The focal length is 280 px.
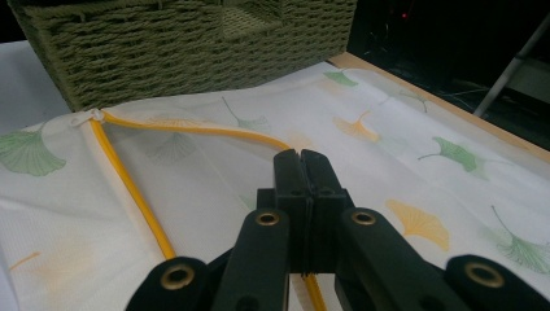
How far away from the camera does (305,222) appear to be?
8.2 cm

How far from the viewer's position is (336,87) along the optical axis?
0.375 m

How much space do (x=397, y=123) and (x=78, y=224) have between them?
0.327 meters

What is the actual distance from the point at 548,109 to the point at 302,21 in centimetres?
157.9

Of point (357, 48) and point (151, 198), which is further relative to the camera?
point (357, 48)

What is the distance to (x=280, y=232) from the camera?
0.219 feet

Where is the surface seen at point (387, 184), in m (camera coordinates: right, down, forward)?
(0.106, 0.028, 0.264)

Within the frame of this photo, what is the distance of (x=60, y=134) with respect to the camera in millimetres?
270

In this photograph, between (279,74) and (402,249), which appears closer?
(402,249)

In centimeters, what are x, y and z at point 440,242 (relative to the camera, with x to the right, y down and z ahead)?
(13.3, 7.1, 22.5)

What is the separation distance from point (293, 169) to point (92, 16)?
22.0 cm

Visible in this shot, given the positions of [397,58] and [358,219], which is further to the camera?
[397,58]

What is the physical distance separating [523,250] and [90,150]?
1.242ft

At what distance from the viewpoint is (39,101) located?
0.301 meters

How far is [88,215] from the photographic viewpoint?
8.26 inches

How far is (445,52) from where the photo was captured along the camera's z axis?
148.2cm

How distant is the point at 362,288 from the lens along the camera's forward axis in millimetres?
65

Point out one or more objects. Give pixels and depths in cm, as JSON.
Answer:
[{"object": "bag", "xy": [422, 161], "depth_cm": 29.0}, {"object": "basket", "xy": [195, 44], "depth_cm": 27.6}]
